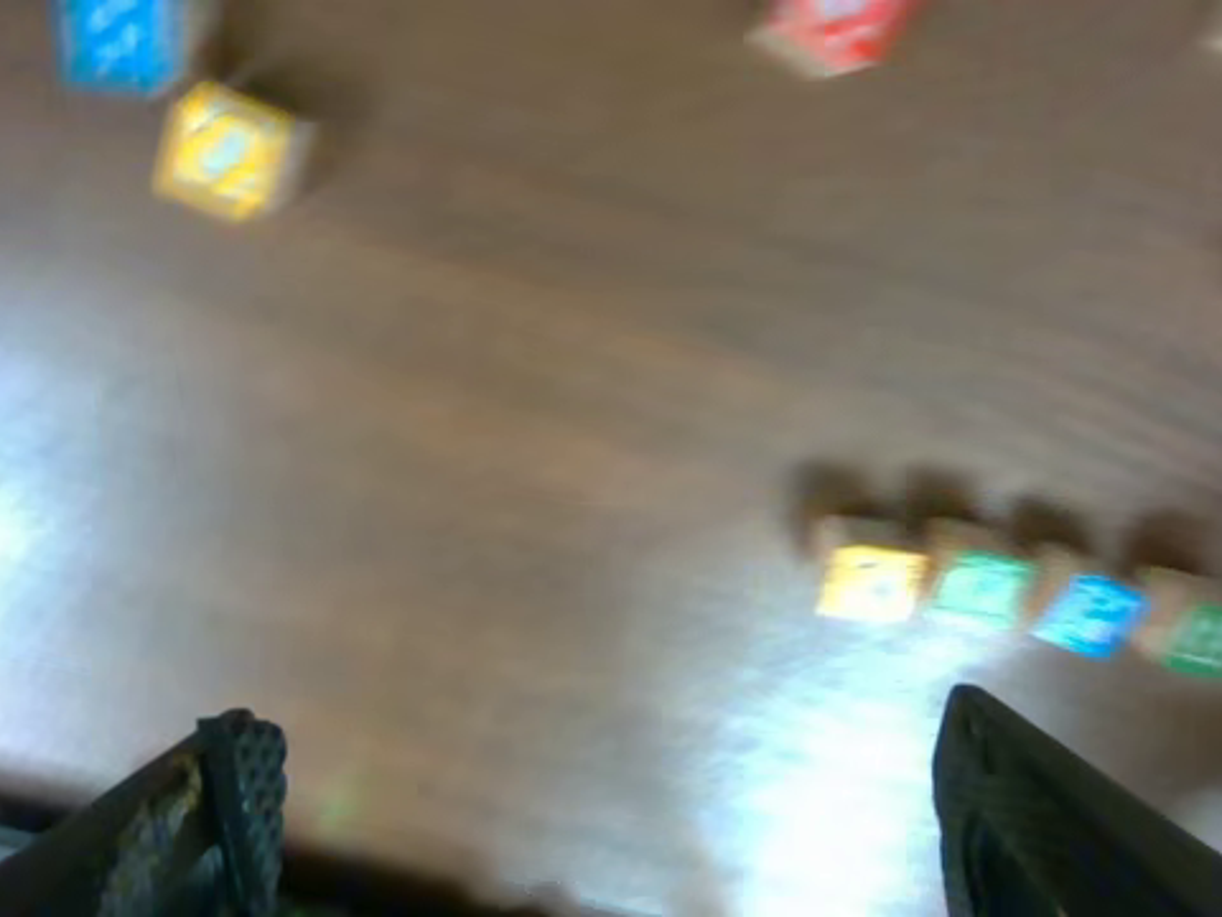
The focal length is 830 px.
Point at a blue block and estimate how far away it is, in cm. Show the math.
Location: (1093, 615)
Opposite edges: (1068, 648), (1117, 583)
Size in the image = sqrt((1117 - 1068)^2 + (648 - 583)^2) = 81 px
Real size: about 3.3 cm
Distance from the camera = focal length * real size / size in the image = 830 * 3.3 / 81 = 33.8 cm
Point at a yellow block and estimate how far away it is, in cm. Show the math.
Location: (871, 576)
Opposite edges: (826, 578), (920, 590)
Size in the image = sqrt((920 - 826)^2 + (590 - 578)^2) = 95 px
Real size: about 3.9 cm
Distance from the camera = focal length * real size / size in the image = 830 * 3.9 / 95 = 34.1 cm
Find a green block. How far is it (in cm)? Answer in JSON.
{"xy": [983, 584], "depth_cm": 32.0}
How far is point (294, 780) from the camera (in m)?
0.393
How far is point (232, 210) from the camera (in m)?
0.301
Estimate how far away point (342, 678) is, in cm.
37.2
